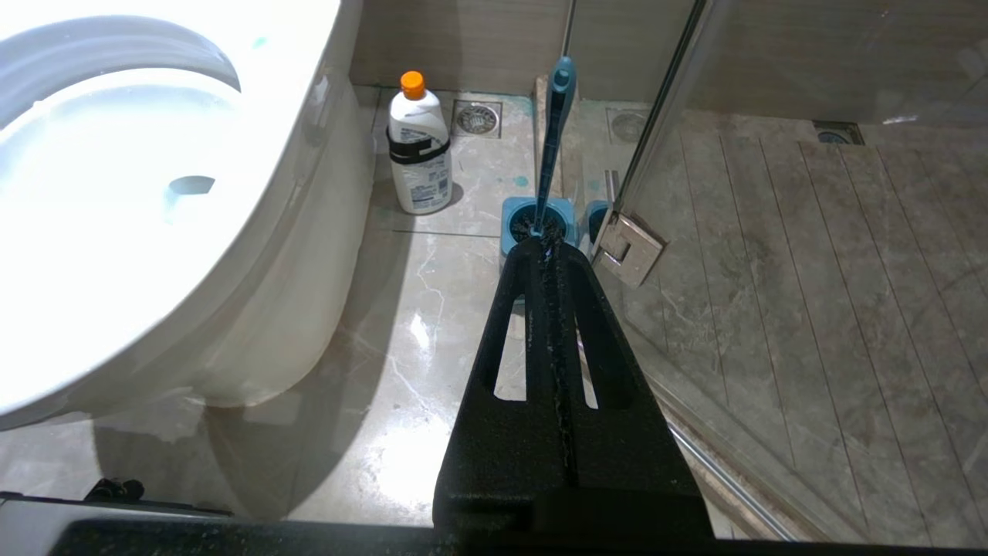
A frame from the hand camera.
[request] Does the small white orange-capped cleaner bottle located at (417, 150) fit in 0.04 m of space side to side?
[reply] No.
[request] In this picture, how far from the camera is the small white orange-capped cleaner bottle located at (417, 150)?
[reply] Close to 71.6 cm.
